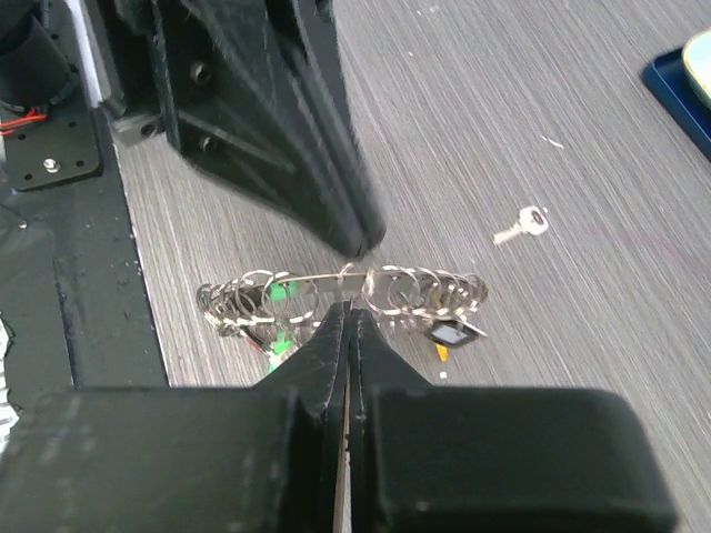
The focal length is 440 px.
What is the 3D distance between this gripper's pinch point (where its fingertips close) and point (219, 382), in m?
0.199

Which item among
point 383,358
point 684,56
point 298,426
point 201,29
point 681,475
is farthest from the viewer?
point 684,56

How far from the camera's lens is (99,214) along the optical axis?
34.6 cm

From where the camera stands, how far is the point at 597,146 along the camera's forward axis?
15.69 inches

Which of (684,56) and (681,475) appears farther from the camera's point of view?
(684,56)

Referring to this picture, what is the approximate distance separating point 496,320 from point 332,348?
261 millimetres

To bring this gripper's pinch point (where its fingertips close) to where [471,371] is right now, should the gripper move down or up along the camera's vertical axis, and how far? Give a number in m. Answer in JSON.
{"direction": "down", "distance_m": 0.061}

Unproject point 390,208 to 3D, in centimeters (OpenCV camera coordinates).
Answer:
(2.8, -4.8, 36.4)

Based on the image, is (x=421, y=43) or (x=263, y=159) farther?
(x=421, y=43)

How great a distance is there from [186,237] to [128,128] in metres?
0.198

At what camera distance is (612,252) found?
0.364m

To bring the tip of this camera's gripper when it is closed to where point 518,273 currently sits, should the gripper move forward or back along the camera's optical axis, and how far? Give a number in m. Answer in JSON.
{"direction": "forward", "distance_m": 0.203}

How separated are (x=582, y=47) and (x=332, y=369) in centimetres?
48.3

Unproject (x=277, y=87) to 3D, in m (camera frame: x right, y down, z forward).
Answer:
(-0.024, -0.053, 0.129)

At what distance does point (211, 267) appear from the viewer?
33.8 centimetres

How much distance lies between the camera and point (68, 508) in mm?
29

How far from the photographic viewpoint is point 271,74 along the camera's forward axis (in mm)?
128

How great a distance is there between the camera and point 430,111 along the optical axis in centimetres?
39.9

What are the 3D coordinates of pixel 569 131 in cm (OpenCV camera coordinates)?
(19.7, -12.5, 40.2)

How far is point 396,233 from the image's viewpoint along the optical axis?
35.7 cm

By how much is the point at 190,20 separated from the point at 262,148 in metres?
0.043

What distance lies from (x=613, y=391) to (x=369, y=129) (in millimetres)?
291

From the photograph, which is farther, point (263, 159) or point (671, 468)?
point (671, 468)

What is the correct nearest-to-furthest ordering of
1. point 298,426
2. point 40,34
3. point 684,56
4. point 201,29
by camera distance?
point 298,426
point 201,29
point 40,34
point 684,56

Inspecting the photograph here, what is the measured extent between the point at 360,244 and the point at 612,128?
0.368 m

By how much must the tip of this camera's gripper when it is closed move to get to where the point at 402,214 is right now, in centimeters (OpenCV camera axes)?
(4.1, -6.1, 21.4)

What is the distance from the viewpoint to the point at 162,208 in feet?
1.154
